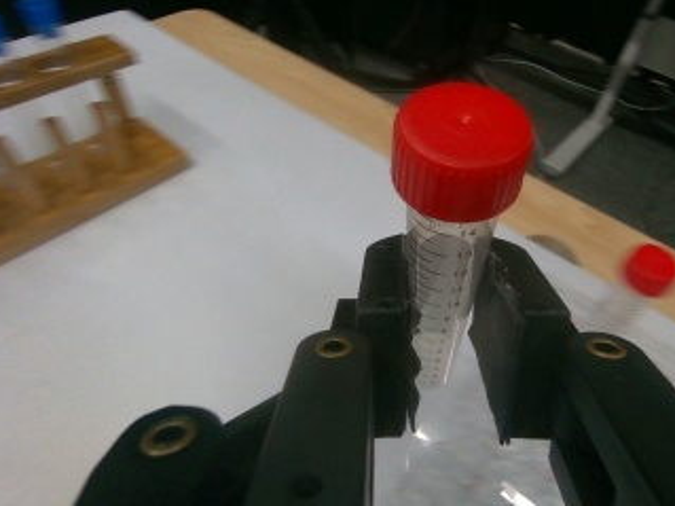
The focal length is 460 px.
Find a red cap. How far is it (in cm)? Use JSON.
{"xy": [462, 151], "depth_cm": 5.5}
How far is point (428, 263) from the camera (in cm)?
7.6
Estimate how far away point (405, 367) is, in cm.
7.7
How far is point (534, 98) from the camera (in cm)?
170.3
